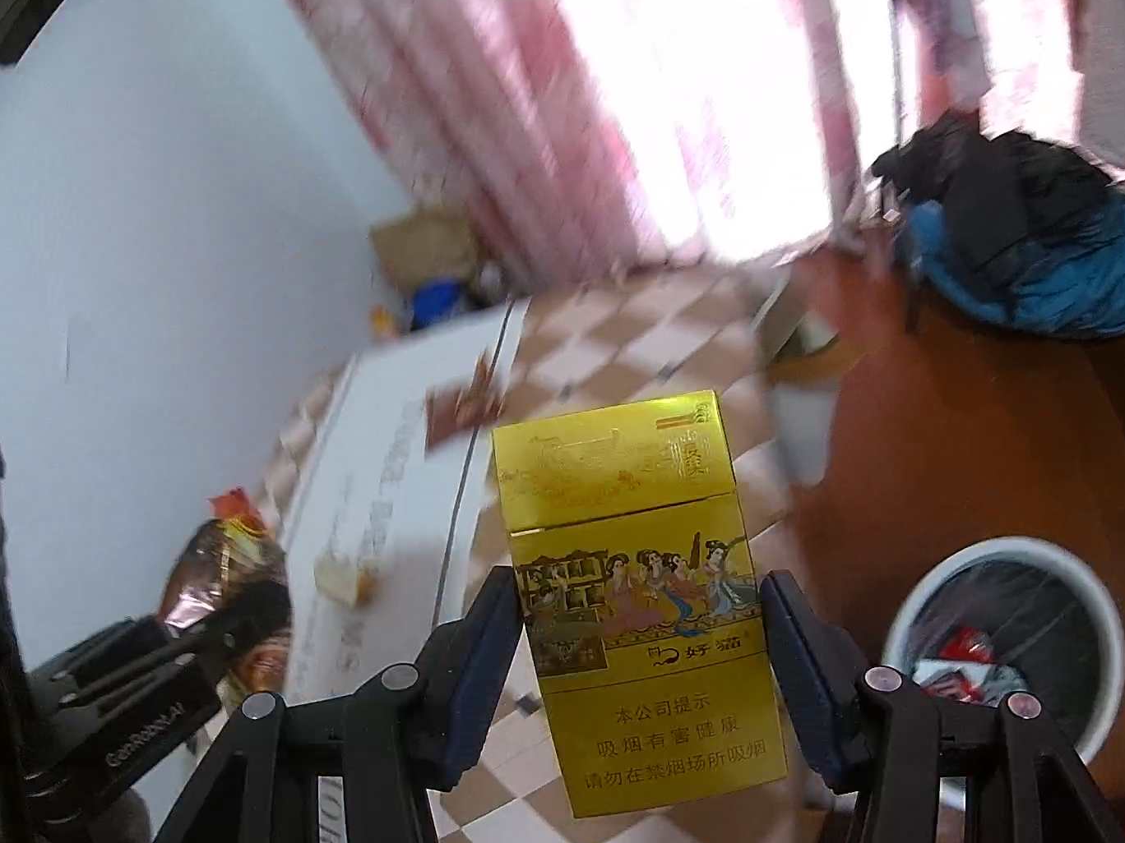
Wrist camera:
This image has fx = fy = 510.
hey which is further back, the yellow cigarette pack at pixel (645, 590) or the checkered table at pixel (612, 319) The checkered table is further away.
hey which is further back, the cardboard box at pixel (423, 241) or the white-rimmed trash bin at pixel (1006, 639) The cardboard box is further away.
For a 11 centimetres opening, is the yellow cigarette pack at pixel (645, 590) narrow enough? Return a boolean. true
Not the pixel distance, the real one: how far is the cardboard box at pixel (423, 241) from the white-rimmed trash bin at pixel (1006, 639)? About 132.3 centimetres apart.
